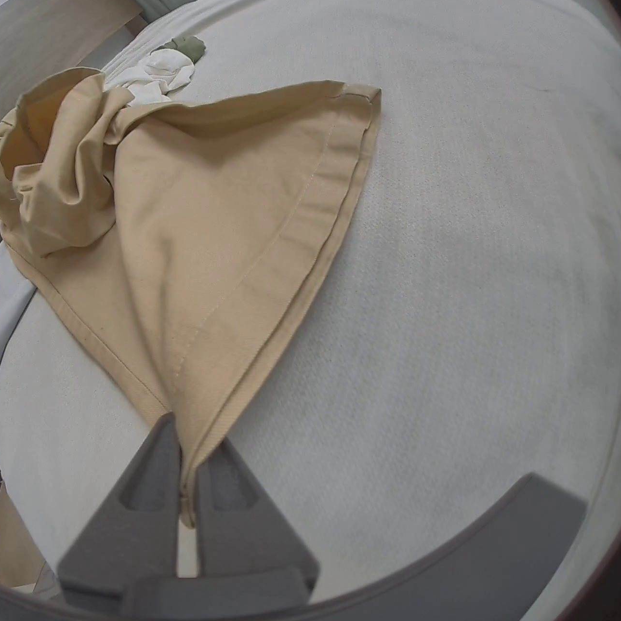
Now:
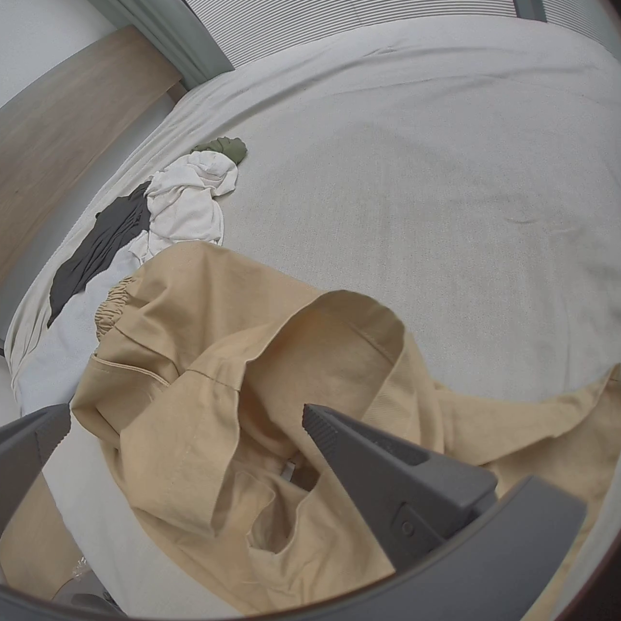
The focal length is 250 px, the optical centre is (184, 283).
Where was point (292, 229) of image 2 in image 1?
hidden
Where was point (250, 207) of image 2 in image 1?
[207, 92]
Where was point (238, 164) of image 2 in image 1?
[195, 61]
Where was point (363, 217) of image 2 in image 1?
[350, 76]
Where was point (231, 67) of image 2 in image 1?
out of view
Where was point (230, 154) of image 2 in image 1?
[185, 51]
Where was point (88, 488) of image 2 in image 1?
[21, 453]
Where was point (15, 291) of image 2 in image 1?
out of view
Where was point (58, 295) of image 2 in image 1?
out of view
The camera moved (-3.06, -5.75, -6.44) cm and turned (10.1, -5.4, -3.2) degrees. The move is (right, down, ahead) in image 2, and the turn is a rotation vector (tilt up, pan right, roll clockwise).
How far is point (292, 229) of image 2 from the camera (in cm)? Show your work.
Match in image 1: hidden, so can't triangulate
Estimated depth ≈ 25.5 cm
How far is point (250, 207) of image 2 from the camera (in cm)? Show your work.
Match in image 1: (207, 92)
Lens distortion: too large to triangulate
Estimated depth ≈ 31.7 cm
